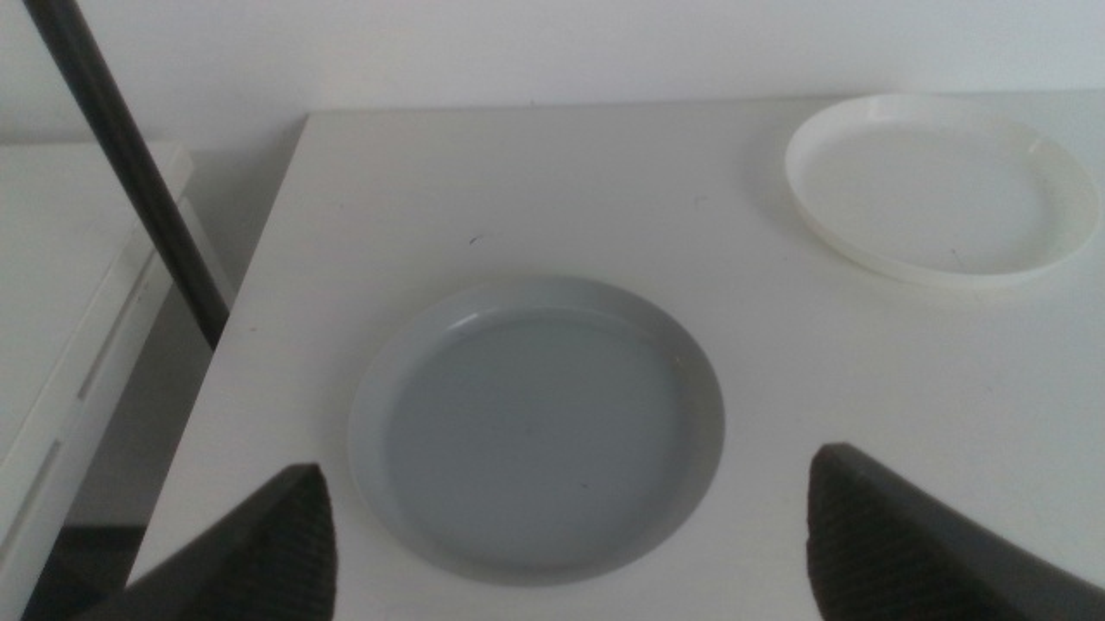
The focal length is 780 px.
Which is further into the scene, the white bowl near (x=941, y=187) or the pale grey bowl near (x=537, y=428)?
The white bowl is deeper.

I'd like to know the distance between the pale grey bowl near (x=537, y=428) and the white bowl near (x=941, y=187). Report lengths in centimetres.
Roughly 33.2 centimeters.

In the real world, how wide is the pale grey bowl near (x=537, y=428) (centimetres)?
19.0 centimeters or so.

